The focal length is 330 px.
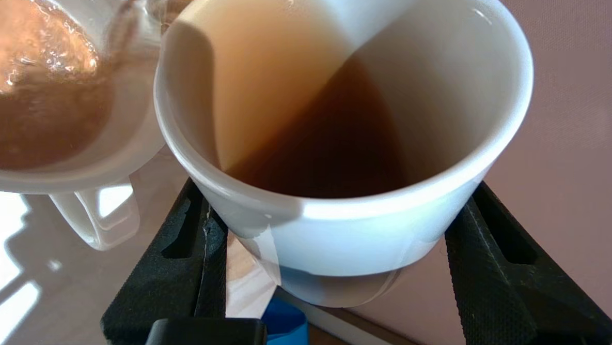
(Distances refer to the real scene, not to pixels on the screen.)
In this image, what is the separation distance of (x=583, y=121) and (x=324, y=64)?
23.6 centimetres

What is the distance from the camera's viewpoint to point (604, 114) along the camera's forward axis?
9.05 inches

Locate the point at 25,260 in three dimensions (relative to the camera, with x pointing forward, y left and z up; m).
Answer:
(0.170, 0.144, -0.045)

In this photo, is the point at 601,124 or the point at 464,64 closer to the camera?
the point at 464,64

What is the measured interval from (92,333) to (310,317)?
47.1 centimetres

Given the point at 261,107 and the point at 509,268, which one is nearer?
the point at 509,268

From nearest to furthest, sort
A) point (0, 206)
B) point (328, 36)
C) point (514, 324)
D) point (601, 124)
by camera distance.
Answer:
point (514, 324), point (328, 36), point (0, 206), point (601, 124)

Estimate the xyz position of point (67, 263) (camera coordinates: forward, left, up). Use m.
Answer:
(0.183, 0.132, -0.050)

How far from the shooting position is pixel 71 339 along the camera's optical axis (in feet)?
0.610

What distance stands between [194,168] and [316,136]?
0.079m

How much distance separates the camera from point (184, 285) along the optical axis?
2.75 inches

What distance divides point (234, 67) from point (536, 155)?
27.6 cm

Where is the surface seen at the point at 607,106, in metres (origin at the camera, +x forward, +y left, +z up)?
(0.227, -0.212, 0.046)

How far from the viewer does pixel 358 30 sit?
0.102 metres

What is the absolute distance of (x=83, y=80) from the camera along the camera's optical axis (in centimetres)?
15.9

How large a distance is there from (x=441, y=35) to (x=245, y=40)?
0.054 meters

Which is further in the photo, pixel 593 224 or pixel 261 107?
pixel 593 224

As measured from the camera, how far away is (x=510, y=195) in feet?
0.987

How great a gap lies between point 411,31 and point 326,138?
0.055 meters

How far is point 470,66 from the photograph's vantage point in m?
0.082

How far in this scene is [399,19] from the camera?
0.306 feet

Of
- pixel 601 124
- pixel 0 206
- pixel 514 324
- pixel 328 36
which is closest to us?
pixel 514 324

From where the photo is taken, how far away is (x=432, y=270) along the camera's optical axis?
0.407 metres
